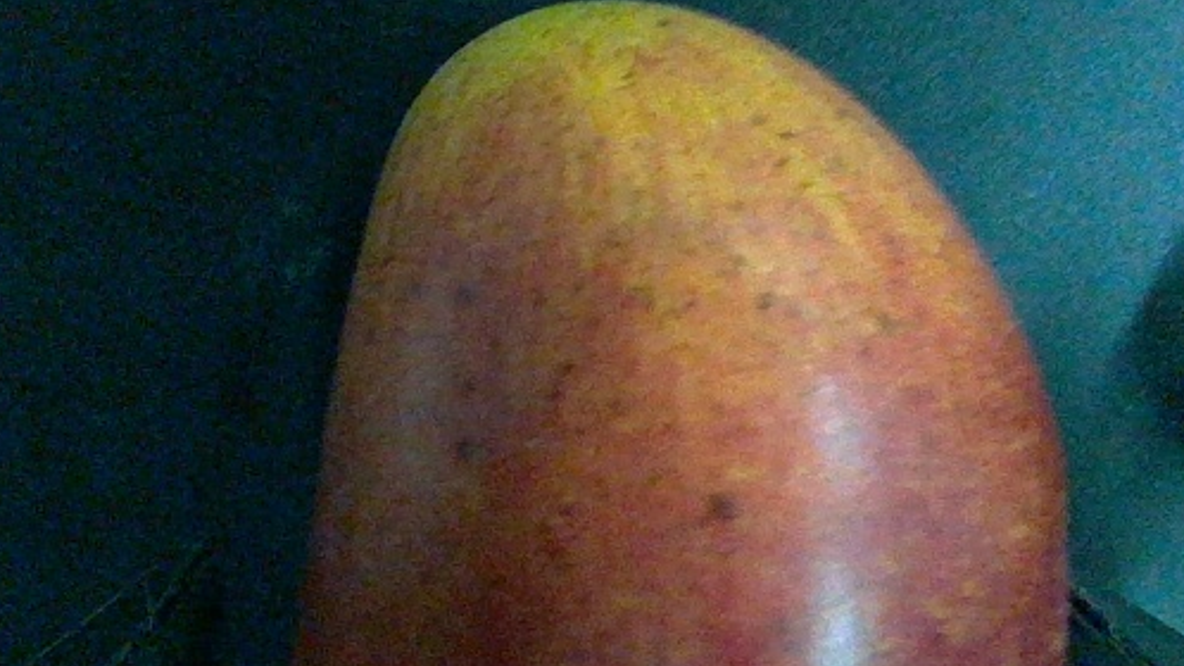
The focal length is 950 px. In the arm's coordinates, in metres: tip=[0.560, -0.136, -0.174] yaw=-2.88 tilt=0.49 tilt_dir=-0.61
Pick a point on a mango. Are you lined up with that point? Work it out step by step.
Mango: pixel (678, 498)
Spot straight below the gripper: (610, 575)
Offset right in the image ~ 0.013 m
Offset up in the image ~ 0.020 m
Image right, in the arm's axes = (cos(yaw), sin(yaw)) = (cos(-2.88), sin(-2.88)) = (-0.966, -0.259)
Image up, in the arm's axes = (-sin(yaw), cos(yaw)) = (0.259, -0.966)
Move = offset right * image right + offset up * image up = 0.013 * (-0.966, -0.259) + 0.020 * (0.259, -0.966) = (-0.007, -0.023) m
Target = tip + move = (0.560, -0.136) + (-0.007, -0.023) = (0.553, -0.159) m
Distance to move = sqrt((-0.007)**2 + (-0.023)**2) = 0.024 m
Lined up (within 0.02 m)? 0.024 >= 0.02, so no
